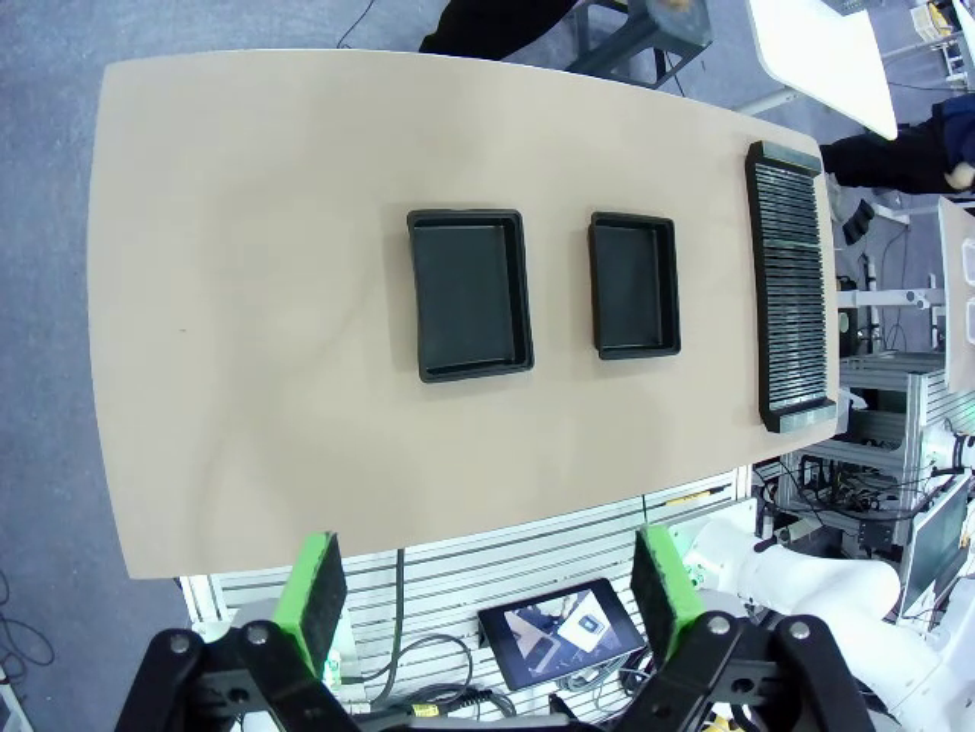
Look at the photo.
- How wide does the shallow black plastic tray @ x=468, y=252 measure? Answer in cm. Tell me briefly.
- About 12.6 centimeters.
- The shallow black plastic tray @ x=468, y=252, length end to end? Answer in cm. Tell me briefly.
- Around 18.9 centimeters long.
- Where along the depth axis is the shallow black plastic tray @ x=468, y=252, counting from the camera? Answer in cm. Tell me briefly.
- 63.2 centimeters, roughly.
